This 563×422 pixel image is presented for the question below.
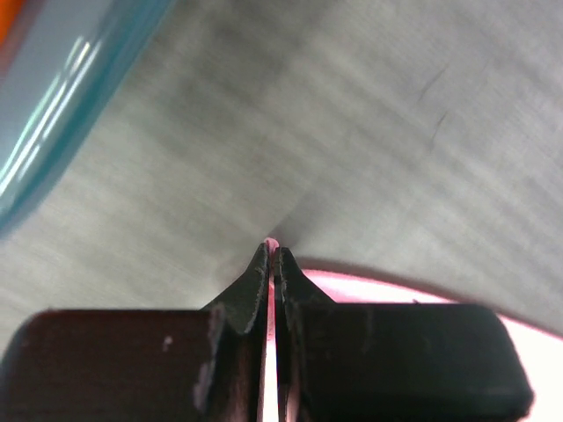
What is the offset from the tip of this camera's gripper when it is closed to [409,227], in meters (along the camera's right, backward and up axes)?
(0.060, -0.003, 0.012)

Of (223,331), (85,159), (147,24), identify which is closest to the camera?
(223,331)

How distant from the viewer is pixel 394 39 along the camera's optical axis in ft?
0.417

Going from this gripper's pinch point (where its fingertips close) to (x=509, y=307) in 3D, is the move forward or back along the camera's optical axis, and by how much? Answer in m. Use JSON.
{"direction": "forward", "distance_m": 0.019}

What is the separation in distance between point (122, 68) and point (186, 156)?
0.127 feet

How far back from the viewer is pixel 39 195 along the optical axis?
5.48 inches

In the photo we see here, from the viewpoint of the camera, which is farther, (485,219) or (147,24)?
(485,219)

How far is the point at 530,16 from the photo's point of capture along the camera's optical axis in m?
0.126

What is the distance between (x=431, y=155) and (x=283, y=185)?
0.062 metres

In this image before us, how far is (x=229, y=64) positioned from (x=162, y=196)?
0.060m

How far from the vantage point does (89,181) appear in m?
0.142

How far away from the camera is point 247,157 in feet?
0.461

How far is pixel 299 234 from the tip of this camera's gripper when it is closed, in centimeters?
1.4

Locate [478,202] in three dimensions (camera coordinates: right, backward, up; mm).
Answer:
(85, -149, 4)

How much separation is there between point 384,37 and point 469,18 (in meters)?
0.031

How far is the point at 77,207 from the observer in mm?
146

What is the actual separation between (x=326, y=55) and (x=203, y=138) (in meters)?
0.057

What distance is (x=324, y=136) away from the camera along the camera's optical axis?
139 millimetres

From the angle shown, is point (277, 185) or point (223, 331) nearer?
point (223, 331)

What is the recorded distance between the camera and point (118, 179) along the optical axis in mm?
142

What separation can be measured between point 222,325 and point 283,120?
0.110 m

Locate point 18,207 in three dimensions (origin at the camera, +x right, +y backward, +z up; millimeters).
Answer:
(-107, -139, 2)

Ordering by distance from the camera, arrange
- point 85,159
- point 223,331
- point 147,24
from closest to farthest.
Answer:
point 223,331
point 147,24
point 85,159

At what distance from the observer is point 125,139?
5.39 inches

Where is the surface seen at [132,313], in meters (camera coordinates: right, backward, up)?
(-0.015, -0.033, -0.010)

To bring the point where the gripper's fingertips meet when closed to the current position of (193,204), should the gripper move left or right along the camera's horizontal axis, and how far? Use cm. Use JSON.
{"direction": "left", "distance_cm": 3.4}

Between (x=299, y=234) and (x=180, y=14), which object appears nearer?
(x=180, y=14)
